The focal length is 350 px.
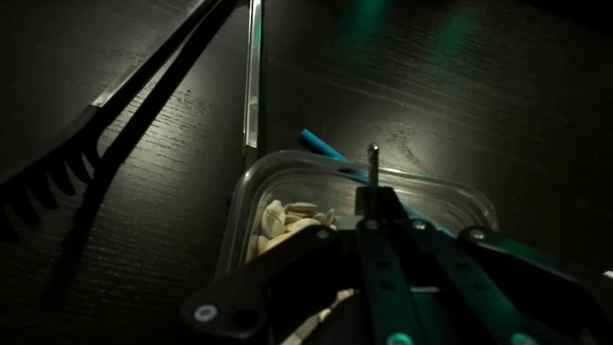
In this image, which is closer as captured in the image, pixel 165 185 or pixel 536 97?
pixel 165 185

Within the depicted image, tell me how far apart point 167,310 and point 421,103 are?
244 millimetres

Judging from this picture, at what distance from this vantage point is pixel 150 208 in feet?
0.71

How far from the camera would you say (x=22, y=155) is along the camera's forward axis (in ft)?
0.71

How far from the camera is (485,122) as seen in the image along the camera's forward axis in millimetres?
304

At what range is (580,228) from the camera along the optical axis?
27.4cm

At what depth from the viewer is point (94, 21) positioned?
0.893 feet

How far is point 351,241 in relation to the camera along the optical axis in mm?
126

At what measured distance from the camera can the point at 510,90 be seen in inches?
12.92

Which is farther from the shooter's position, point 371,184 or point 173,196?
point 173,196

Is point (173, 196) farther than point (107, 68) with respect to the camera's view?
No

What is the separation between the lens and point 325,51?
0.995ft

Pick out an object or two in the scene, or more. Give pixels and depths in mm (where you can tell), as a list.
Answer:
- spoon [373, 165]: 164 mm
- tray [306, 189]

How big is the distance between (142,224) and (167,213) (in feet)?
0.05

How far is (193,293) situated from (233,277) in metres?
0.12

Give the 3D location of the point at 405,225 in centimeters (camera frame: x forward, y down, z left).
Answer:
(12.9, 1.9, -3.5)

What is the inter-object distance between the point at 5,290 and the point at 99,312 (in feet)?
0.16

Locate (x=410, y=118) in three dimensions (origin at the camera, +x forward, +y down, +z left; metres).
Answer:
(0.289, -0.046, -0.083)
